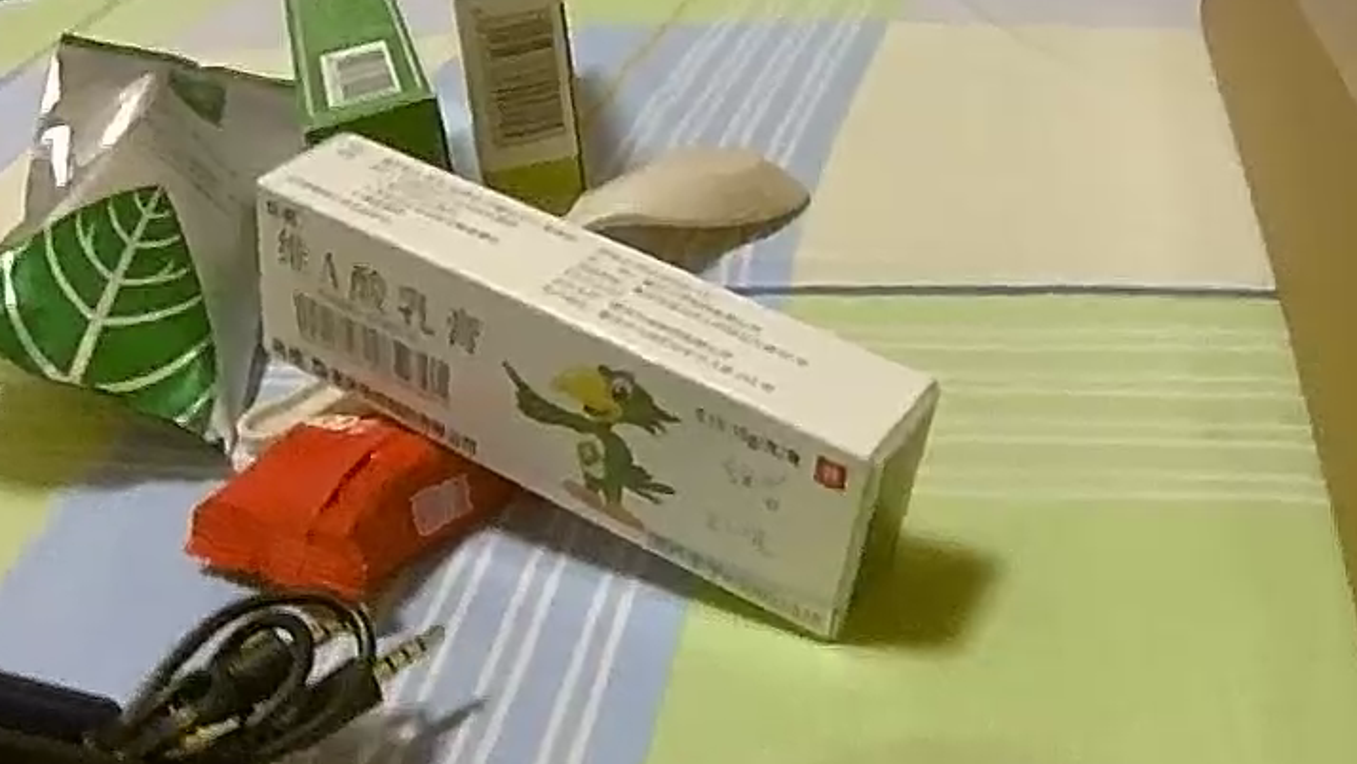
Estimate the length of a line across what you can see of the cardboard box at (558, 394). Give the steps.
Physical span ≈ 4.4 cm
Edges: (515, 482), (630, 250)
Span in pixels = √((630 - 515)² + (482 - 250)²) = 259 px
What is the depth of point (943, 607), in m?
0.237
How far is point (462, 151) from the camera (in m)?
0.364
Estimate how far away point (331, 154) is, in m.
0.242
